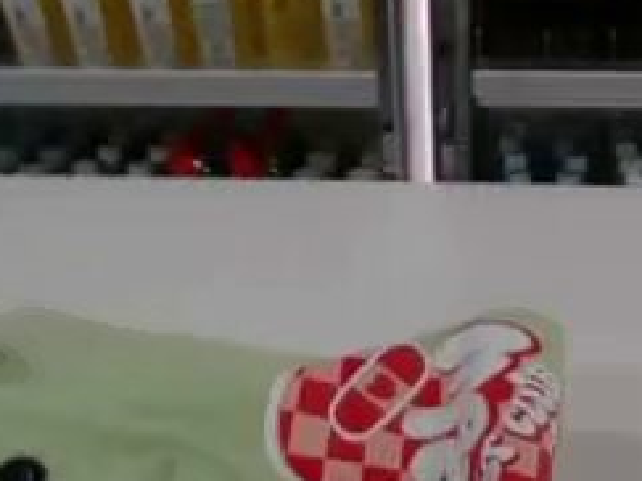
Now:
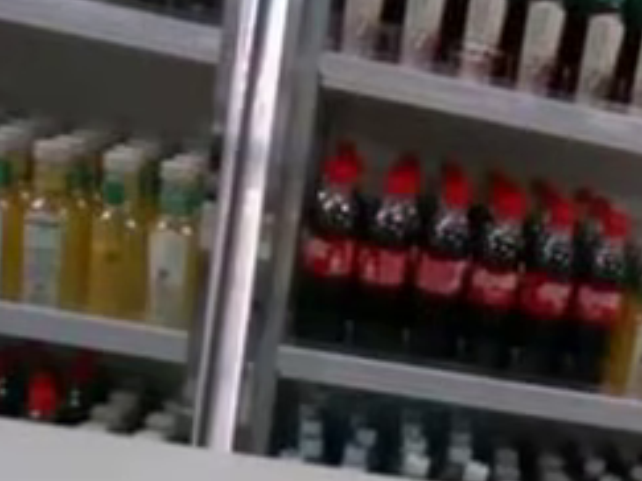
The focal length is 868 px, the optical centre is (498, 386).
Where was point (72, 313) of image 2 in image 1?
[254, 70]
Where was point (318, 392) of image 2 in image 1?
[518, 122]
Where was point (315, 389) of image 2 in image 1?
[515, 119]
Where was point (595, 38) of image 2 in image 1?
out of view
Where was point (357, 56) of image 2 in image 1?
out of view
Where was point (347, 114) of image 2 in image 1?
out of view
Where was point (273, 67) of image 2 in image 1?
out of view
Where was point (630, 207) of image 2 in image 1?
out of view
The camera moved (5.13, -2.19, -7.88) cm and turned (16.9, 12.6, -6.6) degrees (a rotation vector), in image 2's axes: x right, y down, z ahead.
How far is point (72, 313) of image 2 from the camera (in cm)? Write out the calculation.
Match in image 1: (254, 70)
Lens distortion: small
With the camera's turn undone = (254, 70) rotated by (-16.9, -12.6, 6.6) degrees = (81, 288)
Disparity in y = 288 − 313 = -25 px
Pixels from centre = 288 − 386 = -98 px
Depth = (focal length × move down − pixels from centre × move ahead) / disparity = (868 × (-2.19) − (-98) × (-7.88)) / (-25) = (-1900.92 − 772.24) / (-25) = -2673.16 / (-25) = 106.9 cm
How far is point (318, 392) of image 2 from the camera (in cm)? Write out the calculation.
Match in image 1: (518, 122)
Lens distortion: small
With the camera's turn undone = (518, 122) rotated by (-16.9, -12.6, 6.6) degrees = (342, 377)
Disparity in x = 342 − 318 = 24 px
Pixels from centre = 342 − 498 = -156 px
Depth = (focal length × move right − pixels from centre × move ahead) / disparity = (868 × 5.13 − (-156) × (-7.88)) / 24 = (4452.84 − 1229.28) / 24 = 3223.56 / 24 = 134.3 cm
